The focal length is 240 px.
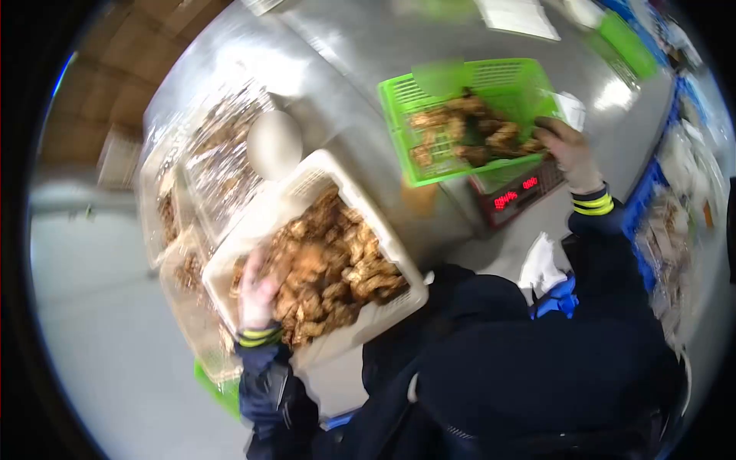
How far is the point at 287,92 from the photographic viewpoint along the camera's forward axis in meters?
0.617

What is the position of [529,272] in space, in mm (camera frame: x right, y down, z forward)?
(859, 254, 1198)

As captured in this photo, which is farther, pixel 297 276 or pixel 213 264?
pixel 213 264

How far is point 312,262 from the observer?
1.023ft

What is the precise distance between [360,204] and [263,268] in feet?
0.647

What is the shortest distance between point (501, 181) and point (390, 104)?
27.2 cm

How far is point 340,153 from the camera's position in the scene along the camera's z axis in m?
0.605

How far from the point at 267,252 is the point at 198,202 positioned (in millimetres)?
468

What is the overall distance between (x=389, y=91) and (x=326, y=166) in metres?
0.181

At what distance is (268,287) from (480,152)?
17.11 inches

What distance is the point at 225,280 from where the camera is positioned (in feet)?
1.762

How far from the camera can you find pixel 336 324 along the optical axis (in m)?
0.522

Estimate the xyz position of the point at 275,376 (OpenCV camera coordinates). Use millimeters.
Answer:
(-147, 196, 246)

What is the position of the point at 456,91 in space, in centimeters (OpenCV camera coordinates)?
(14.8, -29.0, 41.7)

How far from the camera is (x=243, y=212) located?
1.590 feet

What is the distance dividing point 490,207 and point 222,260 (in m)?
0.683

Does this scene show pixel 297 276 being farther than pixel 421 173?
No

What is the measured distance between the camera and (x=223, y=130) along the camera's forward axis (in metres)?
0.564

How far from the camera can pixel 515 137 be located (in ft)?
1.318

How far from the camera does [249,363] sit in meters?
0.263
